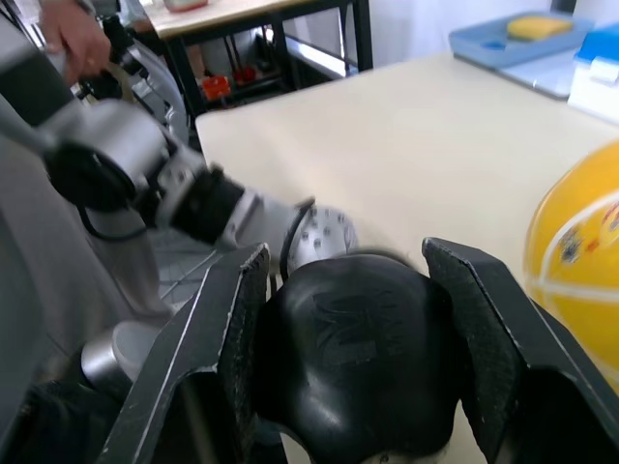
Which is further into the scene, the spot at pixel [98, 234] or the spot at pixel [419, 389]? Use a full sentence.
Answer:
In this photo, of the spot at pixel [98, 234] and the spot at pixel [419, 389], the more distant one is the spot at pixel [98, 234].
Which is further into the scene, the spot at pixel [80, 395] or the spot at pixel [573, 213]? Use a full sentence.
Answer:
In this photo, of the spot at pixel [80, 395] and the spot at pixel [573, 213], the more distant one is the spot at pixel [80, 395].
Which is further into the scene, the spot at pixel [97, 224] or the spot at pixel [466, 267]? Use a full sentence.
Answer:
In this photo, of the spot at pixel [97, 224] and the spot at pixel [466, 267], the more distant one is the spot at pixel [97, 224].
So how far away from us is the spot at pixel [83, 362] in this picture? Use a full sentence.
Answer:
The photo places the spot at pixel [83, 362] at a depth of 40.4 centimetres.
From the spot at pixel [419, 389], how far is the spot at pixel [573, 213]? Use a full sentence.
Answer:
A straight line from the spot at pixel [419, 389] to the spot at pixel [573, 213] would be 19.1 centimetres long.
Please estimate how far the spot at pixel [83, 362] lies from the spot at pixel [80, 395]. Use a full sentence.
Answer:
The real-world distance between the spot at pixel [83, 362] and the spot at pixel [80, 395] is approximately 6.8 centimetres.
